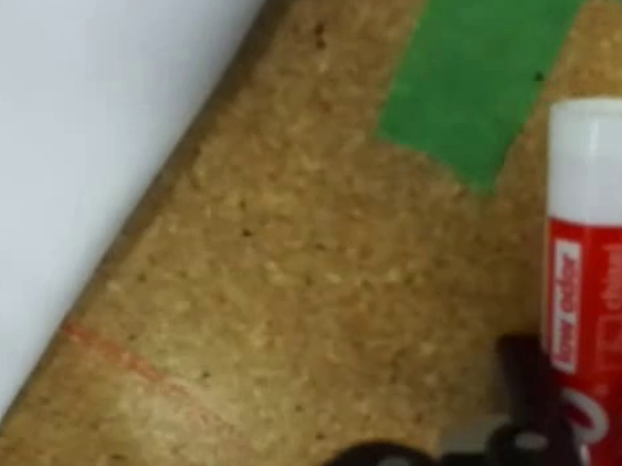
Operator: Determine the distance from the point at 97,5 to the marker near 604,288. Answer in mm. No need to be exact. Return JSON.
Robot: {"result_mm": 89}
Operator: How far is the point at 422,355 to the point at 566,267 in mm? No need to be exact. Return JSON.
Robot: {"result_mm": 32}
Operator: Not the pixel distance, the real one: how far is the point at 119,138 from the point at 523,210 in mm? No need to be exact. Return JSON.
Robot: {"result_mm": 66}
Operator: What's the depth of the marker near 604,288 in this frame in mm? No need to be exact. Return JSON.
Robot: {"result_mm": 144}
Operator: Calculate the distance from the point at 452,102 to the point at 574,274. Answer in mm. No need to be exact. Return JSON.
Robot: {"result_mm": 33}
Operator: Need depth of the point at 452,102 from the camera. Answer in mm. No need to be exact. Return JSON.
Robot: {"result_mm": 152}
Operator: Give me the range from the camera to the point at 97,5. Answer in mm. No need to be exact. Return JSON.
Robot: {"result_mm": 155}
